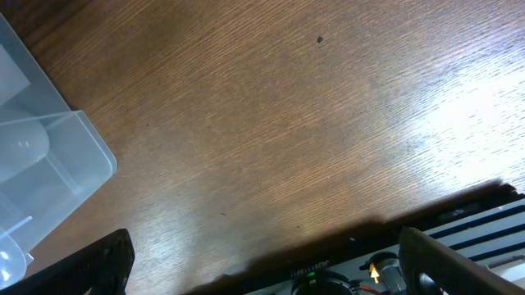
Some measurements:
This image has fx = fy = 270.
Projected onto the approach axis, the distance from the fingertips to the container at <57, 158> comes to 185 mm.
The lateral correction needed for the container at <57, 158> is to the left.
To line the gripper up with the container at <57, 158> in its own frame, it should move 224 mm left and 62 mm down.
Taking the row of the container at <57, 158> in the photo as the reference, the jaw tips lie below it.
